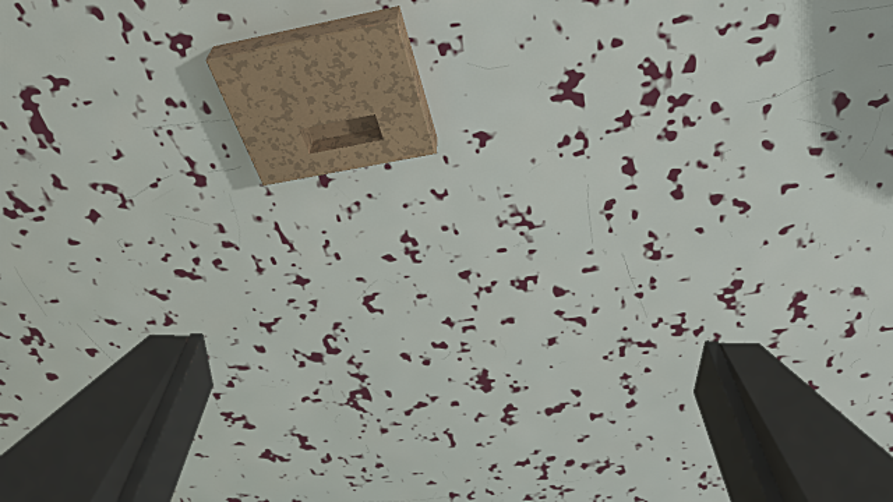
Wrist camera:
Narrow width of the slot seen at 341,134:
10 millimetres
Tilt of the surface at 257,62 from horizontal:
0 degrees
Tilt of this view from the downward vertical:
39 degrees
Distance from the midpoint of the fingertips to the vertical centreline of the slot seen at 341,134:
57 millimetres
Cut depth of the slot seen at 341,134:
8 millimetres
